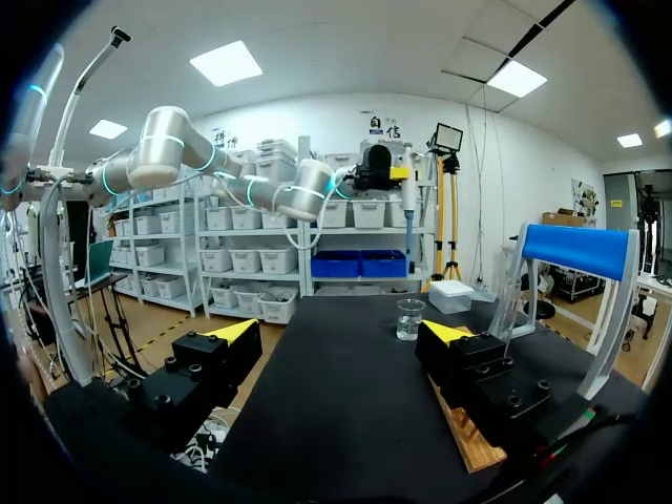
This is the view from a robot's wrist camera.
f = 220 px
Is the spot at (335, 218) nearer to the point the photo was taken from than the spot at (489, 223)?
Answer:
yes
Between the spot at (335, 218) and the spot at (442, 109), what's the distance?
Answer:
Somewhere around 6.7 ft.
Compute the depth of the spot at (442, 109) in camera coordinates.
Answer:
The spot at (442, 109) sits about 7.3 ft away.
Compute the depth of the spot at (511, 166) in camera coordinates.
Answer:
Roughly 7.3 ft from the viewpoint.
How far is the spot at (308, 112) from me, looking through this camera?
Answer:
Depth: 7.6 ft.
